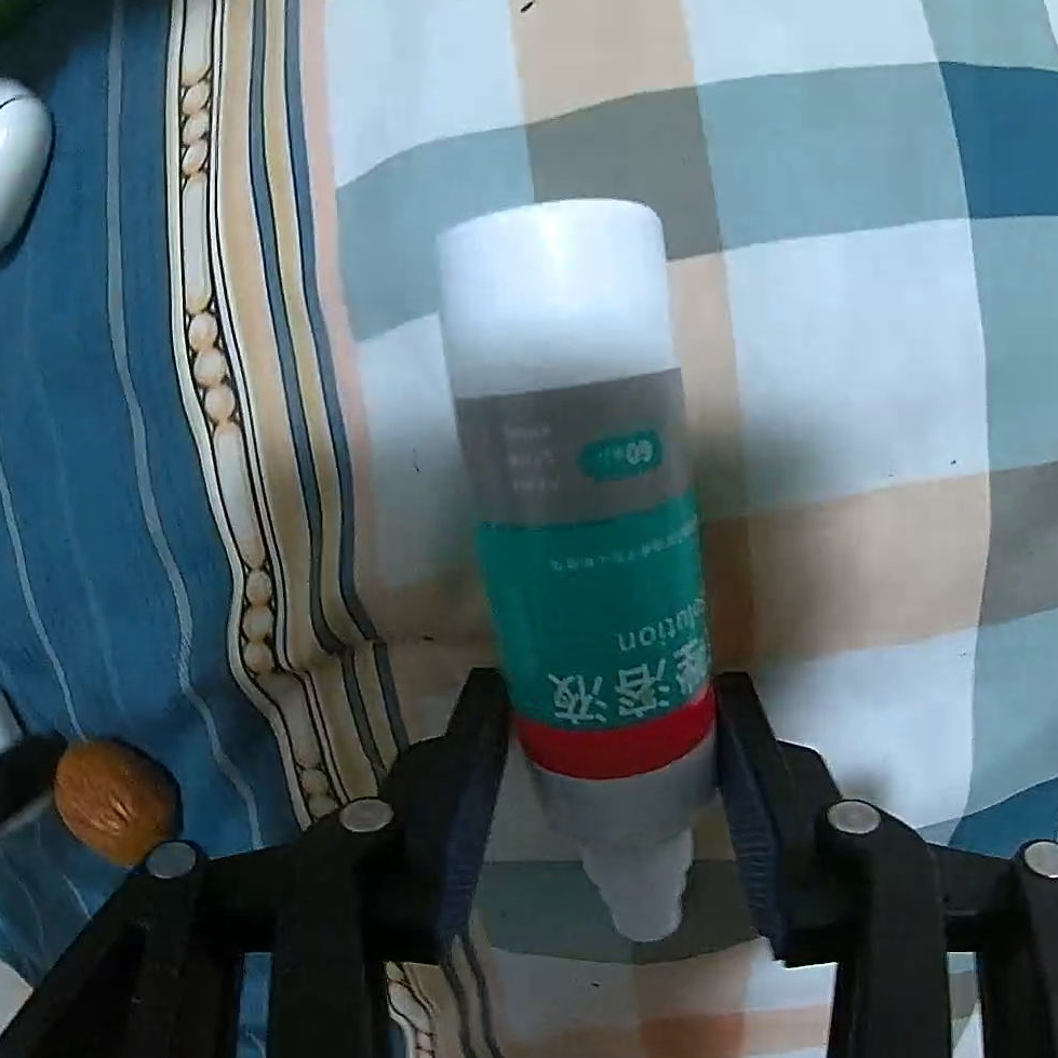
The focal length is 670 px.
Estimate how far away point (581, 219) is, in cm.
7.8
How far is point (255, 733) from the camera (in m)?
0.130
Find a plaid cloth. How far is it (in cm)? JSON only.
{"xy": [1045, 326], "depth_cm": 9.1}
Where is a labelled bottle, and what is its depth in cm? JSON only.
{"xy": [580, 478], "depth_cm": 8.4}
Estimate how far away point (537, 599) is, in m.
0.089
